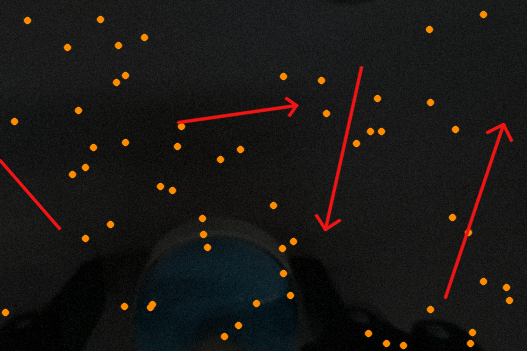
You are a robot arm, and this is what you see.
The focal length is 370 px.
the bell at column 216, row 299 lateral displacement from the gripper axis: right: 0.007 m
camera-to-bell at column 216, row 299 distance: 0.115 m
